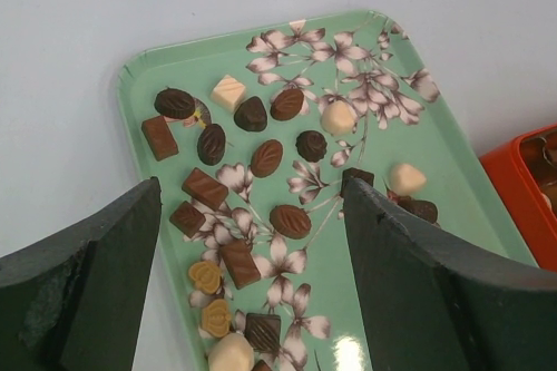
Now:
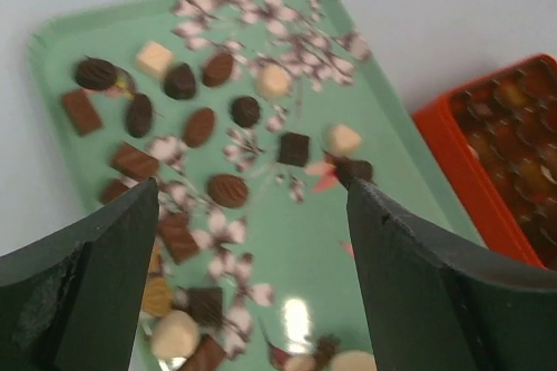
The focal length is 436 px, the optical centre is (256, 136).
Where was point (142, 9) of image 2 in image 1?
[220, 45]
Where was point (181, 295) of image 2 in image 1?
[239, 319]
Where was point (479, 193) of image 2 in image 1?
[552, 244]
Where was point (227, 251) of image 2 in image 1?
[287, 280]
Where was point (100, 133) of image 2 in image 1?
[176, 158]
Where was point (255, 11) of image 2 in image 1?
[325, 49]
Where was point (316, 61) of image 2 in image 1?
[384, 100]
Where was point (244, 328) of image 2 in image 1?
[298, 358]
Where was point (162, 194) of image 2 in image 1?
[226, 219]
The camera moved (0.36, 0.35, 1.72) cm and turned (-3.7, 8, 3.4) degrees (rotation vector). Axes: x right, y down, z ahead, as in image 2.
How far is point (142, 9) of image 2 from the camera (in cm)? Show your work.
Match in image 1: (220, 45)
Lens distortion: small
Without the rotation = (220, 45) rotated by (3.7, -8, -3.4) degrees = (150, 17)
Disparity in x = 150 - 142 = 8 px, too small to triangulate
Depth ~ 39.0 cm
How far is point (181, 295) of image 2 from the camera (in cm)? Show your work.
Match in image 1: (239, 319)
Lens distortion: small
Without the rotation = (239, 319) rotated by (3.7, -8, -3.4) degrees = (189, 291)
Disparity in x = 189 - 181 = 8 px, too small to triangulate
Depth ~ 31.7 cm
